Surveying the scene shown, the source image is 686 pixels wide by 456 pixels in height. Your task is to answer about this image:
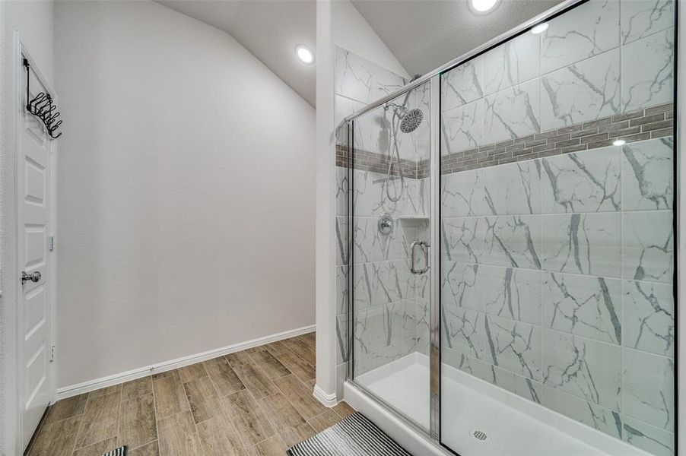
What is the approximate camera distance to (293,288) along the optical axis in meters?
2.93

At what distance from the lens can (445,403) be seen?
141 centimetres

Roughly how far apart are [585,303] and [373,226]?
1186 millimetres

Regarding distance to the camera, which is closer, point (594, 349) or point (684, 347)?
point (684, 347)

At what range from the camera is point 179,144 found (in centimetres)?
227

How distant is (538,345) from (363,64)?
2.05 m

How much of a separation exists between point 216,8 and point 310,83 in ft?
2.91

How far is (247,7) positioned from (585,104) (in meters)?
2.37

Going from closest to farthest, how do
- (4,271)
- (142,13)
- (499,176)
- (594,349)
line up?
1. (4,271)
2. (594,349)
3. (499,176)
4. (142,13)

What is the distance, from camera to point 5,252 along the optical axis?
48.6 inches

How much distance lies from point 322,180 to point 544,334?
5.16ft

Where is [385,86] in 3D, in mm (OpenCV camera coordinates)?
(313, -1032, 2117)

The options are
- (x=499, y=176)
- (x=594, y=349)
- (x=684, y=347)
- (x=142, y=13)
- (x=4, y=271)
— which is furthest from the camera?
(x=142, y=13)

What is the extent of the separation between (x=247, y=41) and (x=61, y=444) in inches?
117

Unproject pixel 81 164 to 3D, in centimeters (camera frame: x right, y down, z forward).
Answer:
(-172, -42, 192)

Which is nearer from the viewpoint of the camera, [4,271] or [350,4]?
[4,271]

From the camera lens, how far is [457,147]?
1.88 metres

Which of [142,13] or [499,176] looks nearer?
[499,176]

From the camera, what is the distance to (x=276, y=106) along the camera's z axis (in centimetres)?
278

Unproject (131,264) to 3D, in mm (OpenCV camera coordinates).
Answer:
(-1523, 265, 2092)

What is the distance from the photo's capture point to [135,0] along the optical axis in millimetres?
2111

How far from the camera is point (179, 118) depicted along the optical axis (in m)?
2.28

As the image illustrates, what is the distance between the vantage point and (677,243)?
85 cm
